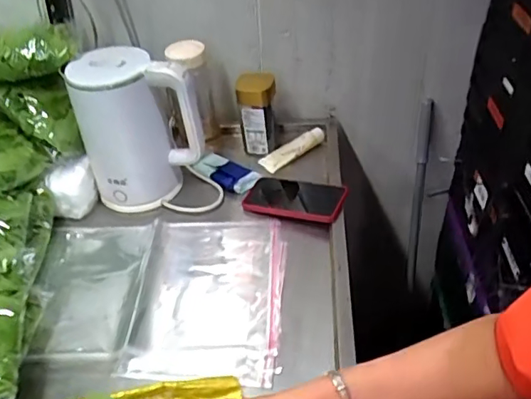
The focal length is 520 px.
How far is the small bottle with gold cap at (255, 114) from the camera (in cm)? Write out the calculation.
Edges: (255, 72), (255, 155)
True span ≈ 14.9 cm
Span in the image = 155 − 72 = 83 px
Distance = focal length × true span / span in the image = 520 × 14.9 / 83 = 93.3 cm
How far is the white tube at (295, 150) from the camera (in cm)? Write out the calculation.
Edges: (264, 168), (324, 131)
True span ≈ 12.9 cm
Span in the image = √((324 − 264)² + (168 − 131)²) = 70 px
Distance = focal length × true span / span in the image = 520 × 12.9 / 70 = 95.8 cm
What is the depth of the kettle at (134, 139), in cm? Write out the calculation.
Edges: (109, 46), (160, 206)
True span ≈ 27.5 cm
Span in the image = √((160 − 109)² + (206 − 46)²) = 168 px
Distance = focal length × true span / span in the image = 520 × 27.5 / 168 = 85.1 cm
